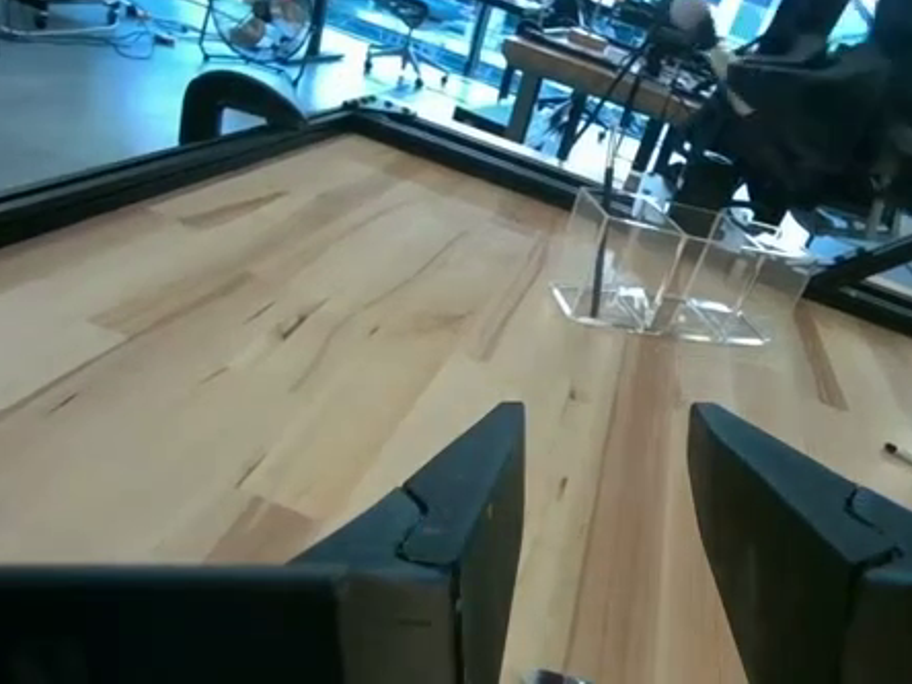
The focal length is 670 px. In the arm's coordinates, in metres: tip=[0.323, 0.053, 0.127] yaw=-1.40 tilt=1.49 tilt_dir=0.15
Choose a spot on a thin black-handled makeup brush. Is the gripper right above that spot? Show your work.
Thin black-handled makeup brush: at (896, 450)
Where the gripper would land: below the image
Error right in the image ≈ 0.266 m
Error up in the image ≈ 0.278 m
Image right, in the arm's axes = (cos(yaw), sin(yaw)) = (cos(-1.40), sin(-1.40)) = (0.170, -0.985)
Image up, in the arm's axes = (-sin(yaw), cos(yaw)) = (0.985, 0.170)
Move = error right · image right + error up · image up = 0.266 · (0.170, -0.985) + 0.278 · (0.985, 0.170) = (0.319, -0.215) m
New position = tip + move = (0.323, 0.053) + (0.319, -0.215) = (0.642, -0.162) m
Distance to move = √(0.319² + (-0.215)²) = 0.385 m
Lined up (within 0.02 m)? 0.385 ≥ 0.02, so no
